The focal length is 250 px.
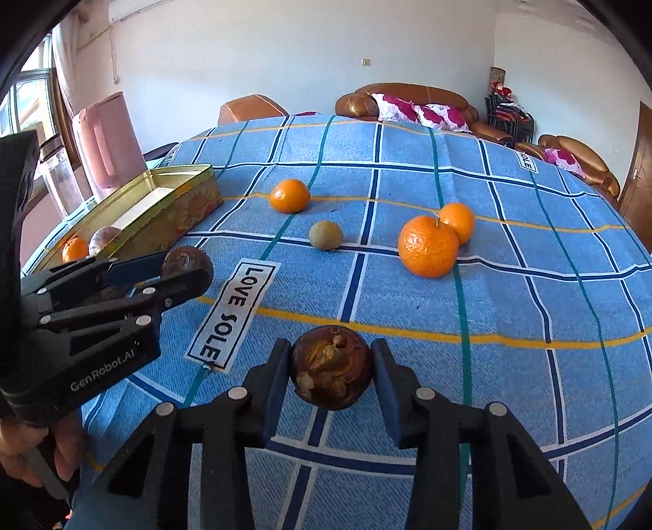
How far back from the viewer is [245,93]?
5.863 ft

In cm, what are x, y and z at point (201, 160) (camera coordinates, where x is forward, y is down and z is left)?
(35.5, -20.7, 21.9)

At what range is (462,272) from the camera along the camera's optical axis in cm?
17.8

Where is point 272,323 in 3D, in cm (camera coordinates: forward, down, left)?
(15.6, 2.7, 3.6)

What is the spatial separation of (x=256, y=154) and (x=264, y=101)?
1132mm

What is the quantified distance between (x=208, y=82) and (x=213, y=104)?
25.1cm

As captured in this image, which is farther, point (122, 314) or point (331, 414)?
point (331, 414)

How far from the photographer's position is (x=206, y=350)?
0.14 meters

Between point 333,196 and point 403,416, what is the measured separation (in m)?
0.24

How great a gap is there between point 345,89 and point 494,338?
284.7 centimetres

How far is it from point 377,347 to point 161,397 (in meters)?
0.13

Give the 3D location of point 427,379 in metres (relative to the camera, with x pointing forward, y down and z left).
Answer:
(0.124, 0.055, -0.055)

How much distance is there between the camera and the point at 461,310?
154 mm

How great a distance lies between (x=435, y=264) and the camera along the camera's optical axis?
162mm

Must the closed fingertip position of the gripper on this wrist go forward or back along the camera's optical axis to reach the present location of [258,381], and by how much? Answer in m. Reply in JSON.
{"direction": "back", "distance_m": 0.048}

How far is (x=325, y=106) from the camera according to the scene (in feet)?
7.09

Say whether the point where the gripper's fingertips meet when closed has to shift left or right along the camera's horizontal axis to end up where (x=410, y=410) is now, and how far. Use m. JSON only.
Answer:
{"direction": "right", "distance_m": 0.025}

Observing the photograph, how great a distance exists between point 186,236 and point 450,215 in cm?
26.3

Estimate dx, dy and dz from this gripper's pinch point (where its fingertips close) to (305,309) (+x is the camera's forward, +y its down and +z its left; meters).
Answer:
(0.034, -0.018, 0.017)

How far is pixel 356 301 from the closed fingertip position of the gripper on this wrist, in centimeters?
4.7

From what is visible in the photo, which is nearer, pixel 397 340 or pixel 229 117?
pixel 397 340

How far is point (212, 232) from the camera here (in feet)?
0.77

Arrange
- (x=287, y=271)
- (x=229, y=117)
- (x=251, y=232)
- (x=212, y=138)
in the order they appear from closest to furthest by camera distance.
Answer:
(x=287, y=271) < (x=251, y=232) < (x=212, y=138) < (x=229, y=117)

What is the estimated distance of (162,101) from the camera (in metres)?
1.47

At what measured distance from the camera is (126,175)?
0.33 meters

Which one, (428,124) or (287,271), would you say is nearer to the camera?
(287,271)

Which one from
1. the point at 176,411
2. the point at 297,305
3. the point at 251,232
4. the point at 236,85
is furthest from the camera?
the point at 236,85
